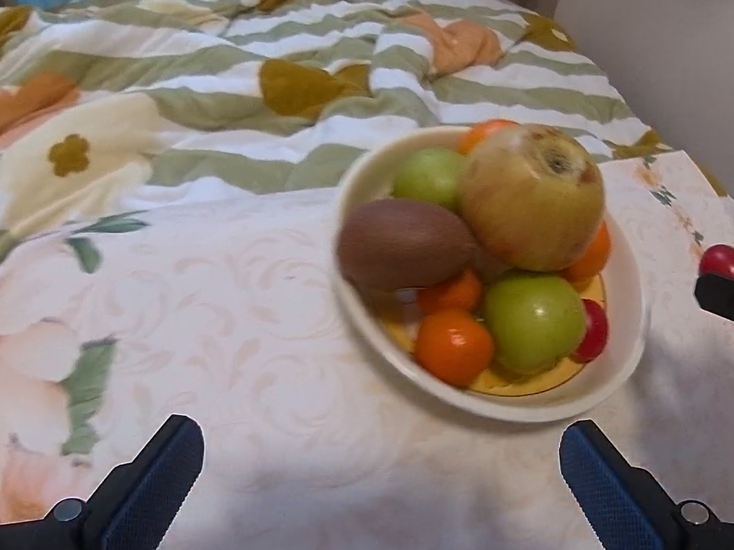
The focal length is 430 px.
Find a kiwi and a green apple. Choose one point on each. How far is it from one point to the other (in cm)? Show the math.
Kiwi: pixel (403, 245), depth ≈ 18.2 cm
Green apple: pixel (535, 322), depth ≈ 18.9 cm
Difference in the image plane ≈ 7.1 cm
Depth difference = 18.9 - 18.2 = 0.7 cm
Straight-line distance = √(difference in the image plane² + depth difference²) = √(7.1² + 0.7²) = 7.1 cm
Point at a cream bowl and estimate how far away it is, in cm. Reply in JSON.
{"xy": [627, 318], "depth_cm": 23.4}
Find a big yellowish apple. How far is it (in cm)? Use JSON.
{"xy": [532, 197], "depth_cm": 16.6}
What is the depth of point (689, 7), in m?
0.621
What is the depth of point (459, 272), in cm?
21.1
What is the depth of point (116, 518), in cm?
6.3
